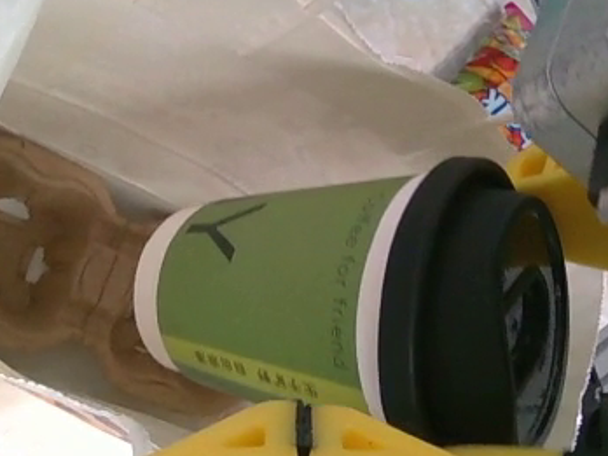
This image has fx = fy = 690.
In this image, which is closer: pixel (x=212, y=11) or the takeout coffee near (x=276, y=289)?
the takeout coffee near (x=276, y=289)
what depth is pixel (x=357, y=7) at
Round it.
23 inches
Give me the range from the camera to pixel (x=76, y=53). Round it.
10 inches
